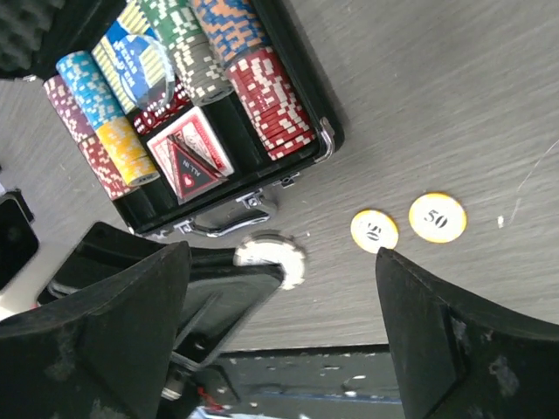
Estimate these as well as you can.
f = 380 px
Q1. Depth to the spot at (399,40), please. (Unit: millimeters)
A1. 239 mm

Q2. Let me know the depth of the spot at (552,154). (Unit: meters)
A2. 0.220 m

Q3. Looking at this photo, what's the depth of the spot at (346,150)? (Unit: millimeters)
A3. 293 mm

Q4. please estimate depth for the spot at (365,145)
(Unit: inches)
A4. 11.1 in

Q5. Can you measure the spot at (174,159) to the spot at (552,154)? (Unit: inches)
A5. 11.6 in

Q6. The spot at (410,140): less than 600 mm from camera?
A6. Yes

